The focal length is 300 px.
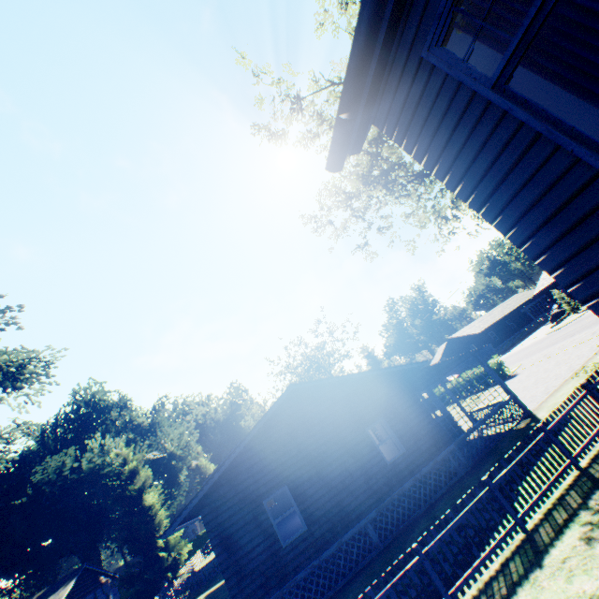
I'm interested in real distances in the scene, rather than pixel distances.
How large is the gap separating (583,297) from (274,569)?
41.2ft

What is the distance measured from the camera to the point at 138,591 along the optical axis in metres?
27.0

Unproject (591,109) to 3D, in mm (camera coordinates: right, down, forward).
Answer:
(4078, -2642, 4176)

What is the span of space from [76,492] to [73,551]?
8900 mm

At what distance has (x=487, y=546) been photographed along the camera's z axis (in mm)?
7496

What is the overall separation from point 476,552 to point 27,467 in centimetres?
5219

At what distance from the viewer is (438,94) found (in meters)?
2.83

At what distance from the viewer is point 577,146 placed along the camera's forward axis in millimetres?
2129

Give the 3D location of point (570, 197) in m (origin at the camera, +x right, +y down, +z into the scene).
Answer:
(2.07, -0.78, 2.29)

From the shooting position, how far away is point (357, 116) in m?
3.51

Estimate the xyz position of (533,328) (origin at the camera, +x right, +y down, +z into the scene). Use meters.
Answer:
(41.30, 5.21, 52.97)

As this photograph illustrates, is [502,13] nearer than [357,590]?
Yes

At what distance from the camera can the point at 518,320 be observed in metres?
53.5

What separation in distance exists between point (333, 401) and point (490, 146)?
40.8 feet

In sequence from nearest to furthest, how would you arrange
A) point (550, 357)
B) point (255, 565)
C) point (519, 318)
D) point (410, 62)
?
point (410, 62) < point (255, 565) < point (550, 357) < point (519, 318)

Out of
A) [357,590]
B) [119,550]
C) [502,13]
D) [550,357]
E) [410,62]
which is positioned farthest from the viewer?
[119,550]

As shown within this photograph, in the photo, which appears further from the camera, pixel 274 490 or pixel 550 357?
pixel 550 357

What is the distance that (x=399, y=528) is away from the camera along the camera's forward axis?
37.4ft

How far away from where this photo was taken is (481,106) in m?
2.56

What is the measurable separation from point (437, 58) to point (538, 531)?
9.55 meters

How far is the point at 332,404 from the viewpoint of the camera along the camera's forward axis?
1346cm

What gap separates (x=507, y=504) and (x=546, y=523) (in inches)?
29.7

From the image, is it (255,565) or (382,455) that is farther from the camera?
(382,455)
